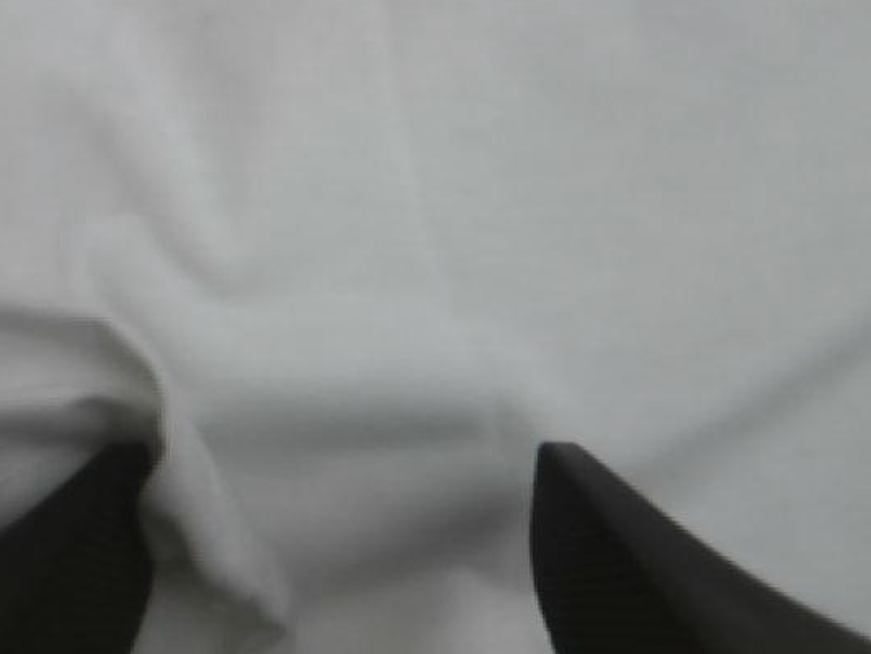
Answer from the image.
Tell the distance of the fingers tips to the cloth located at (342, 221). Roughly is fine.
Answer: 5 cm
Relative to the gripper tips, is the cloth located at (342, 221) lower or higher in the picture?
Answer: higher
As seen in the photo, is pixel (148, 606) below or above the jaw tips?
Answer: below
